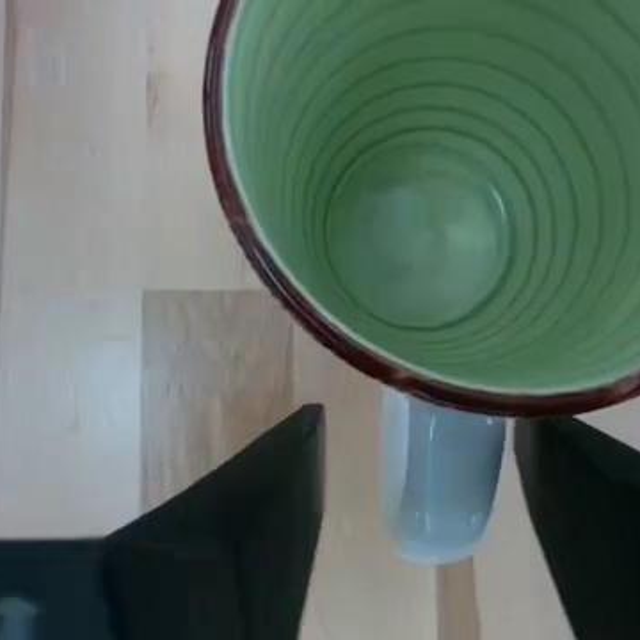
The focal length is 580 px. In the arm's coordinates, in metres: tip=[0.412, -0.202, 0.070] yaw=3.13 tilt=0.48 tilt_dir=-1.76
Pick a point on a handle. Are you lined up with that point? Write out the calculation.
Handle: pixel (443, 443)
Going straight down, the gripper lands at: (418, 426)
Error right in the image ≈ 0.003 m
Error up in the image ≈ -0.003 m
Image right, in the arm's axes = (cos(yaw), sin(yaw)) = (cos(3.13), sin(3.13)) = (-1.000, 0.012)
Image up, in the arm's axes = (-sin(yaw), cos(yaw)) = (-0.012, -1.000)
Move = error right · image right + error up · image up = 0.003 · (-1.000, 0.012) + (-0.003) · (-0.012, -1.000) = (-0.003, 0.003) m
Goal = tip + move = (0.412, -0.202) + (-0.003, 0.003) = (0.409, -0.199) m
Length of the move = √((-0.003)² + 0.003²) = 0.004 m
Lined up (within 0.02 m)? 0.004 < 0.02, so yes
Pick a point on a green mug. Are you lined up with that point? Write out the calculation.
Green mug: pixel (491, 265)
Going straight down, the gripper lands at: (418, 426)
Error right in the image ≈ 0.031 m
Error up in the image ≈ 0.043 m
Image right, in the arm's axes = (cos(yaw), sin(yaw)) = (cos(3.13), sin(3.13)) = (-1.000, 0.012)
Image up, in the arm's axes = (-sin(yaw), cos(yaw)) = (-0.012, -1.000)
Move = error right · image right + error up · image up = 0.031 · (-1.000, 0.012) + 0.043 · (-0.012, -1.000) = (-0.032, -0.043) m
Goal = tip + move = (0.412, -0.202) + (-0.032, -0.043) = (0.380, -0.245) m
Length of the move = √((-0.032)² + (-0.043)²) = 0.054 m
Lined up (within 0.02 m)? 0.054 ≥ 0.02, so no
